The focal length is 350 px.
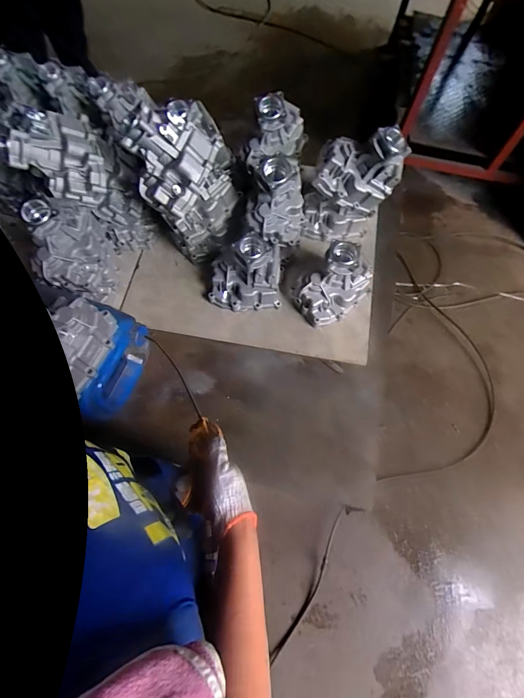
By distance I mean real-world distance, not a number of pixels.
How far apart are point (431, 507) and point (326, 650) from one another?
2.037 ft

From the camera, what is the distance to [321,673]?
3.923 ft

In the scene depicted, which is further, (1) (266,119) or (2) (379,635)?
(2) (379,635)

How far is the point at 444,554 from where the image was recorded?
1.295m

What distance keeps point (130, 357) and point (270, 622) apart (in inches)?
40.47

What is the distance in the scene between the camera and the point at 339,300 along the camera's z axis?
109.5 centimetres

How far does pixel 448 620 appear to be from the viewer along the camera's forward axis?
1.214 metres

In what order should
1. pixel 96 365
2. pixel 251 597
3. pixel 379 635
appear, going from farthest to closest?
pixel 379 635 > pixel 96 365 > pixel 251 597

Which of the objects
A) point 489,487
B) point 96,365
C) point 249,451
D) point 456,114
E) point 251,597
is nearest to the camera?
point 251,597

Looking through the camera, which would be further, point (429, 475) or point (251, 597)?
point (429, 475)

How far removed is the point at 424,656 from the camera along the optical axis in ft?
3.856

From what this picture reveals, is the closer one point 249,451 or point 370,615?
point 249,451

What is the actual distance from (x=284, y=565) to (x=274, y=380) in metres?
0.723

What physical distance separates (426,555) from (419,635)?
0.248 metres

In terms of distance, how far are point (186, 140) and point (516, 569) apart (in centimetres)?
179.6

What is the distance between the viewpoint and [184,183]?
0.965 metres

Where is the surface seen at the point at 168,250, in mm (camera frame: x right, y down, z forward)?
(-325, -344, 1235)

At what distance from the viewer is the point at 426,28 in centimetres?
208.6

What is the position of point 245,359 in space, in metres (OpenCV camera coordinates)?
(-0.052, 0.032, 1.104)

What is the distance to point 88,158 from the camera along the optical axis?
94.7 cm

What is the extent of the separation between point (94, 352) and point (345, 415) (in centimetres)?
67.1

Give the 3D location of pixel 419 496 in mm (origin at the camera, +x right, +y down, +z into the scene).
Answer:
(603, 565, 1355)

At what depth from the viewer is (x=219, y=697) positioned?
0.221 m
